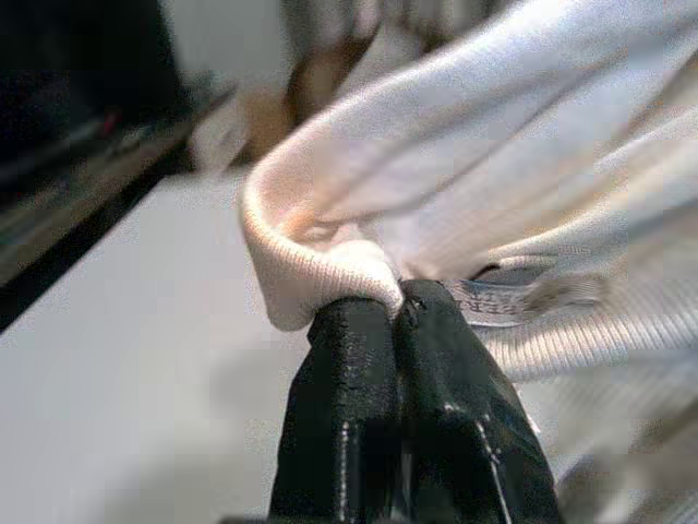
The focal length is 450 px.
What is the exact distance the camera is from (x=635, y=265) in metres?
0.090

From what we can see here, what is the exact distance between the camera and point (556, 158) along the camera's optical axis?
97 mm

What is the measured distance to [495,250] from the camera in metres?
0.106

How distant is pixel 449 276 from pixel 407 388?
50mm

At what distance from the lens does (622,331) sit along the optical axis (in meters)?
0.086

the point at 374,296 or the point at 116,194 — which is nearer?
the point at 374,296

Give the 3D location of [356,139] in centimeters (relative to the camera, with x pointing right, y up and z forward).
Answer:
(0.1, 2.4, 8.7)

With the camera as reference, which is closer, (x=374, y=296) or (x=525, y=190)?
(x=374, y=296)

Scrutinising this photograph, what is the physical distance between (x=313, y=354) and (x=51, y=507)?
0.781 feet

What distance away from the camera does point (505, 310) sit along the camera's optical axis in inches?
4.11

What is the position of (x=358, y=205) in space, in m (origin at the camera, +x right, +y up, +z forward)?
(0.001, 0.012, 0.097)

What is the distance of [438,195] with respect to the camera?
0.340 ft

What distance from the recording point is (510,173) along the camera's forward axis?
0.100 metres

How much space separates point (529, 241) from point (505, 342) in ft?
0.078

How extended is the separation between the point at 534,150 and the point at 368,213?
39 mm

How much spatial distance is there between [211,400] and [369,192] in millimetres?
215

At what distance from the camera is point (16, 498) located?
0.753 feet

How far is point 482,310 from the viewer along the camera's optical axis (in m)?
0.106

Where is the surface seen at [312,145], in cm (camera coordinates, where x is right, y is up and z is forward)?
(-0.8, 2.3, 8.6)

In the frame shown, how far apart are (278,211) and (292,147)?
0.041 feet

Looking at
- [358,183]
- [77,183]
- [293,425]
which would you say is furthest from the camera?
[77,183]

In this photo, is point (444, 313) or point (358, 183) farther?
point (358, 183)

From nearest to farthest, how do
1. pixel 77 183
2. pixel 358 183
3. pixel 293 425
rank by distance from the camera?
1. pixel 293 425
2. pixel 358 183
3. pixel 77 183
